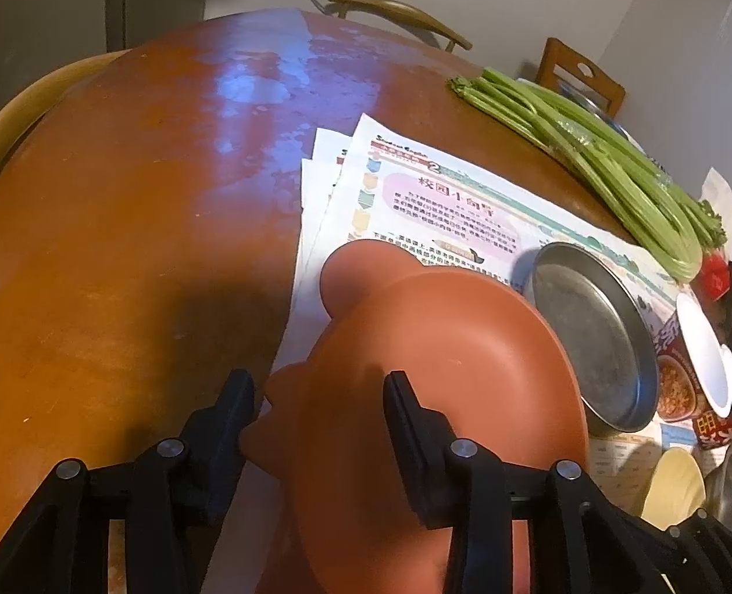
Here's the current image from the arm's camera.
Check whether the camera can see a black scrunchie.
no
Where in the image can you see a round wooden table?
(127, 238)
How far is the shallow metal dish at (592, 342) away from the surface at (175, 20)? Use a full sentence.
Between the shallow metal dish at (592, 342) and the surface at (175, 20), the distance is 1145 mm.
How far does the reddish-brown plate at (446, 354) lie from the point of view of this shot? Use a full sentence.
The reddish-brown plate at (446, 354) is at a depth of 151 mm.
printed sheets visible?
yes
